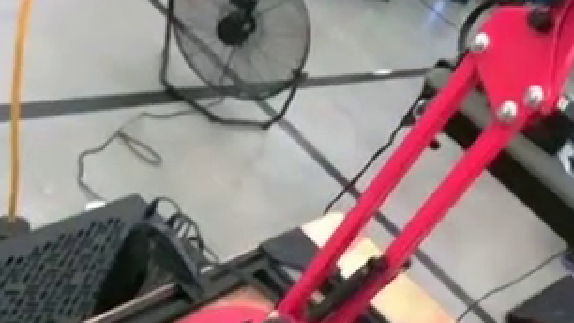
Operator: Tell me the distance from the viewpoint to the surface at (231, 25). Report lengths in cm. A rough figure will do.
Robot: I'd say 235 centimetres.
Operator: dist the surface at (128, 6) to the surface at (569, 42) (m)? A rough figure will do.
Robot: It's about 2.77 metres.
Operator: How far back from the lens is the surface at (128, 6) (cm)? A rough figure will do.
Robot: The depth is 284 centimetres.
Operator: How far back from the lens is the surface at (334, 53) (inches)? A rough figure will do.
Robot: I'd estimate 142 inches.
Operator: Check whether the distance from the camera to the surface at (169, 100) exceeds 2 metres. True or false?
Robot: true
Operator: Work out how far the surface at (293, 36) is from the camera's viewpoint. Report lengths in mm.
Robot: About 2322 millimetres.
